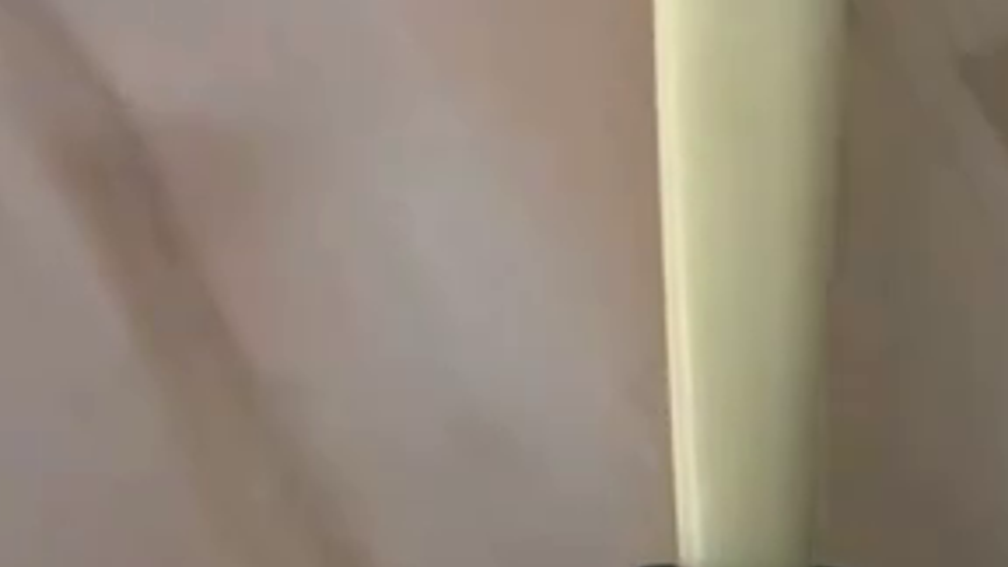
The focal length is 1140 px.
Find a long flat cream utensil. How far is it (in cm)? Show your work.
Position in the image: (747, 222)
Edge pixels: (666, 285), (824, 285)
Size in the image = 824 - 666 = 158 px
Real size: about 1.4 cm
Distance from the camera = focal length * real size / size in the image = 1140 * 1.4 / 158 = 10.1 cm
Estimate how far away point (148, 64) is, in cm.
12.9
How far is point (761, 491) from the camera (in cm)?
10.0
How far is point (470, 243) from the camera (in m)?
0.125
